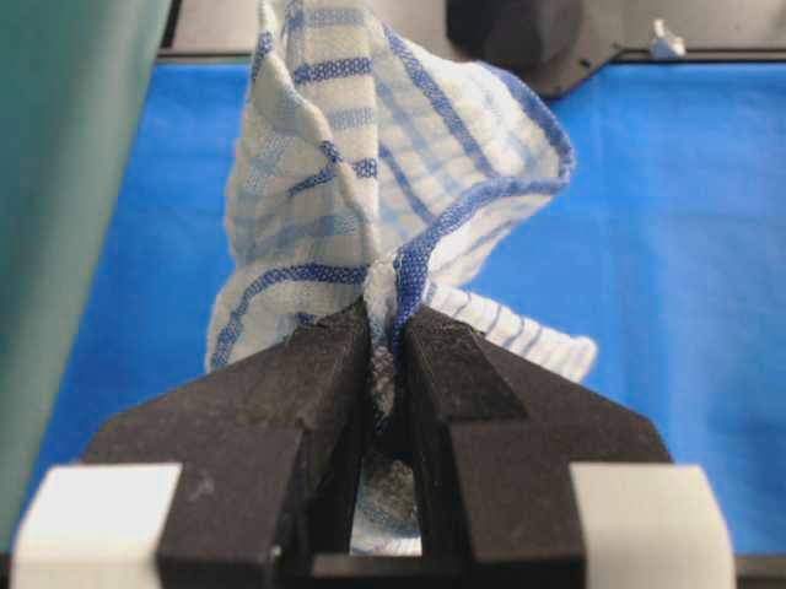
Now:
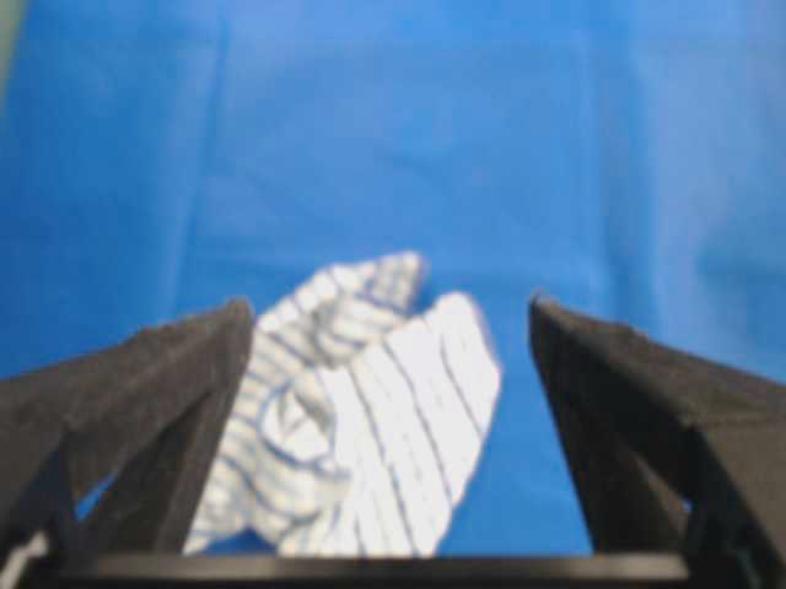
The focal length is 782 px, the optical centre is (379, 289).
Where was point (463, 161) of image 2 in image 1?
hidden
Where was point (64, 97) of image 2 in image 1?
[156, 263]
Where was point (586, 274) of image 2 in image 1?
hidden
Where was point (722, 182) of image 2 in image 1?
[730, 342]
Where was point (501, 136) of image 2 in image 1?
[533, 301]
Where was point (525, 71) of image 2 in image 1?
[552, 244]
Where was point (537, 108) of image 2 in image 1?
[564, 276]
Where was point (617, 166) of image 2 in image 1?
[635, 327]
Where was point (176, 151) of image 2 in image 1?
hidden
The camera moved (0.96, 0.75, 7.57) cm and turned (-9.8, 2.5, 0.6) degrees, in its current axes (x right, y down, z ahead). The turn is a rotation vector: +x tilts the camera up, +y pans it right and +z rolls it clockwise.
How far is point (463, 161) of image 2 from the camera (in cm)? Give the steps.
In image 1: hidden, so can't triangulate
Depth by eye ≈ 52.8 cm
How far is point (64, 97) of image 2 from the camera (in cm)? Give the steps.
In image 1: (156, 263)
Lens distortion: small
With the camera's turn undone = (156, 263) rotated by (9.8, -2.5, -0.6) degrees = (113, 128)
Parallax in x = 113 - 64 = 49 px
Pixels from centre = 113 - 379 = -266 px
Depth = (focal length × move right - pixels from centre × move ahead) / parallax = (782 × 0.96 - (-266) × 7.57) / 49 = (750.72 - (-2013.62)) / 49 = 2764.34 / 49 = 56.4 cm
